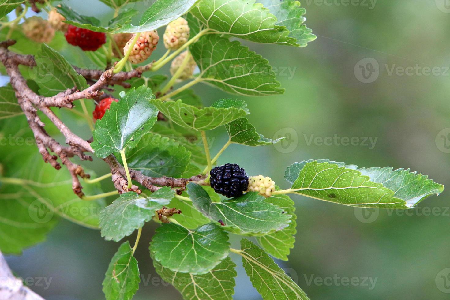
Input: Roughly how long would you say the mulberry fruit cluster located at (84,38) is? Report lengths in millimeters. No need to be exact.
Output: 24 mm.
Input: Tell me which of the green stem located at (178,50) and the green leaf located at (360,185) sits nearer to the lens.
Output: The green leaf.
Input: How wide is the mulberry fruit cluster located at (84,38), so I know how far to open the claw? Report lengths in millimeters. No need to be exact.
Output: 11 mm.
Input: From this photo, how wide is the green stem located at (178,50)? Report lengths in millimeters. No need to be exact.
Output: 2 mm.
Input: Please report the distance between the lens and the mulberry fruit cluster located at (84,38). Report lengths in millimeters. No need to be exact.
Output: 311 mm.
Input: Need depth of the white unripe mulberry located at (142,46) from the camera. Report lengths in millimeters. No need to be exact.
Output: 262 mm.
